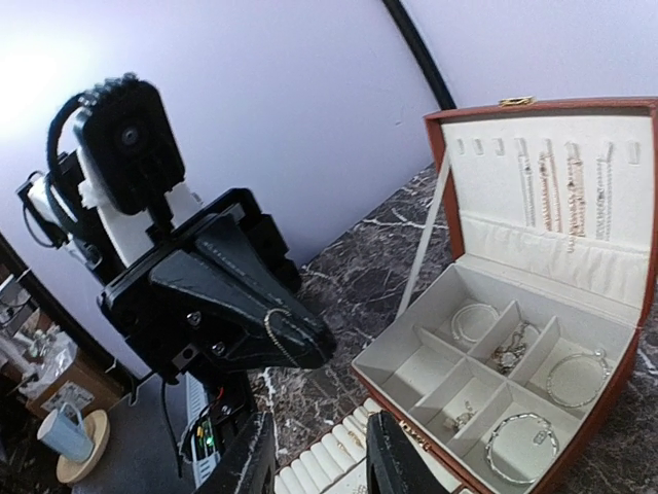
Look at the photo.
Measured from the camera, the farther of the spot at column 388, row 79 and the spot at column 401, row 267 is the spot at column 388, row 79.
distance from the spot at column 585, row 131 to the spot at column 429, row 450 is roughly 284mm
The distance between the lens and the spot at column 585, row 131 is 201mm.
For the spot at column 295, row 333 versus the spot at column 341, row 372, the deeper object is the spot at column 341, row 372.
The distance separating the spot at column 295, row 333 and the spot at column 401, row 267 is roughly 452mm.
